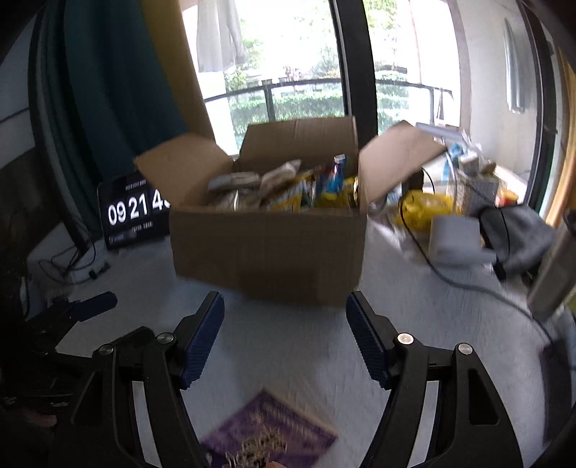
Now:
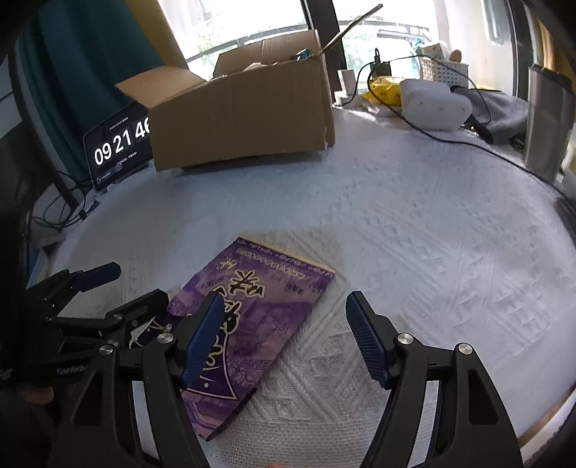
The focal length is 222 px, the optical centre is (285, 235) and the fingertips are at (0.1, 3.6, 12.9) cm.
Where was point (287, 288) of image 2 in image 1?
[303, 447]
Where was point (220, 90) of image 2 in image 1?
[253, 223]
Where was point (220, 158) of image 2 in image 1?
[244, 290]
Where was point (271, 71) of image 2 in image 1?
[311, 222]
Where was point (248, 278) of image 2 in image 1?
[274, 433]
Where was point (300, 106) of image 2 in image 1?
[334, 266]
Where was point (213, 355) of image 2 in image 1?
out of view
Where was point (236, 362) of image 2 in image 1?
out of view
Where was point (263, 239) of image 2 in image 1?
[285, 396]
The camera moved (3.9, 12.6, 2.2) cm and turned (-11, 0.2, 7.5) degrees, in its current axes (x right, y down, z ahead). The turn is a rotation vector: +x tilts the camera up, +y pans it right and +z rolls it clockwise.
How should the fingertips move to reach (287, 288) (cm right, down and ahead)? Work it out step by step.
Same point in image 1: (303, 447)
Lens distortion: too large to triangulate
Depth by eye: about 14.6 cm
Right of the camera = (x - centre x) * depth / focal length = (287 - 285) * 14.6 / 222 = 0.1 cm
Down from the camera = (y - centre y) * depth / focal length = (288 - 235) * 14.6 / 222 = 3.5 cm
From the fingertips = (right, down, depth) - fingertips = (0.1, 3.5, 14.6) - (0.1, 3.6, 12.9) = (0.0, -0.1, 1.7) cm
Between the fingers? no
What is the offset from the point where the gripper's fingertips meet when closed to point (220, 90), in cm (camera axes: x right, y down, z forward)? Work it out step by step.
Same point in image 1: (253, 223)
Lens distortion: too large to triangulate
Depth by eye: about 22.7 cm
Right of the camera: about -8.1 cm
Down from the camera: about -18.1 cm
From the fingertips = (right, down, depth) - fingertips = (-8.1, -18.1, 22.7) - (0.1, 3.6, 12.9) = (-8.2, -21.7, 9.8) cm
Between the fingers? no
